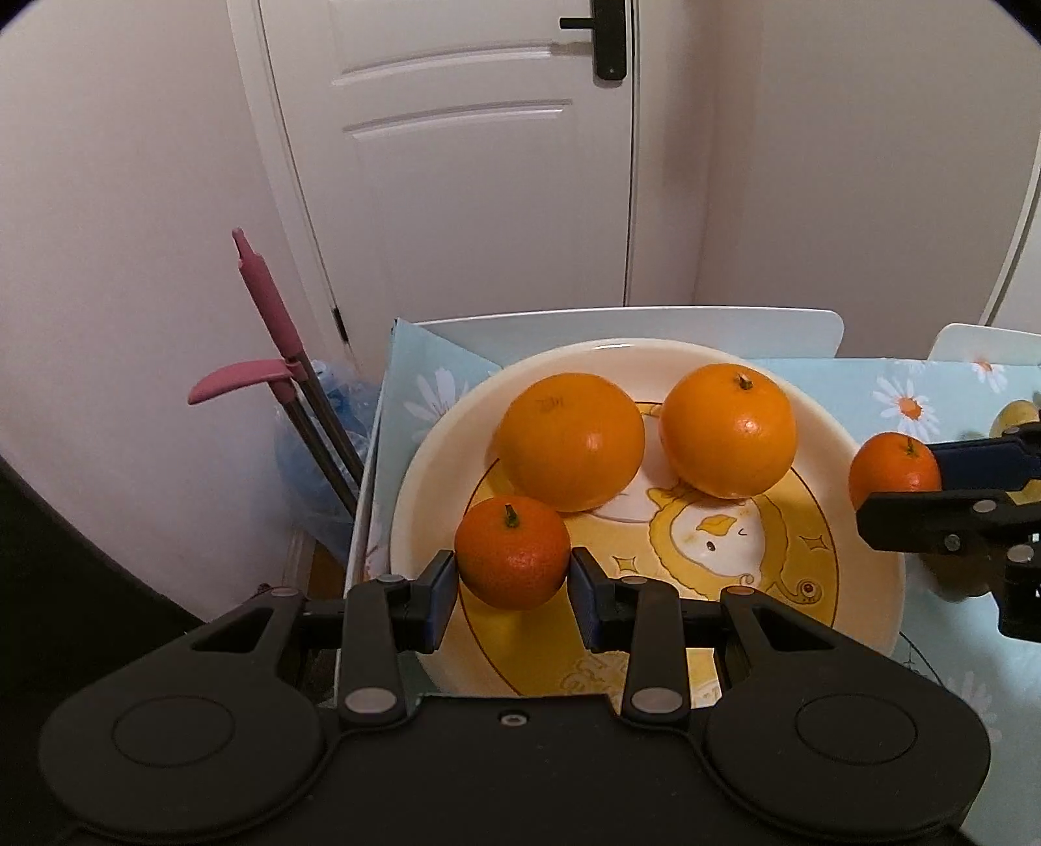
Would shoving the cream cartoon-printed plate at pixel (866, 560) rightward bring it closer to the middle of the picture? No
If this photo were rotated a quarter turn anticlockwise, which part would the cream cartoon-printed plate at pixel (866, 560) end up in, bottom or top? Top
